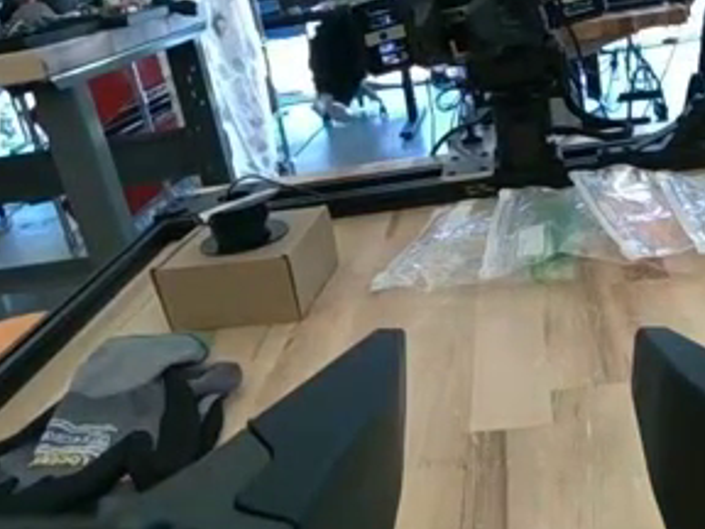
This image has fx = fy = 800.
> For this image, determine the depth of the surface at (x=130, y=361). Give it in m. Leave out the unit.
0.498
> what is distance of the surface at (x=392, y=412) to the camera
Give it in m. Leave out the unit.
0.087
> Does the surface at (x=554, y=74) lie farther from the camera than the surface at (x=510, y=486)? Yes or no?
yes
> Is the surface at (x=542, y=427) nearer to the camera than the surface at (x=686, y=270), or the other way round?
surface at (x=542, y=427)
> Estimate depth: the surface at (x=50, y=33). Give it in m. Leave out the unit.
1.519
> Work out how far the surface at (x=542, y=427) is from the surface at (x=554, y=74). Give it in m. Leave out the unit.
0.403
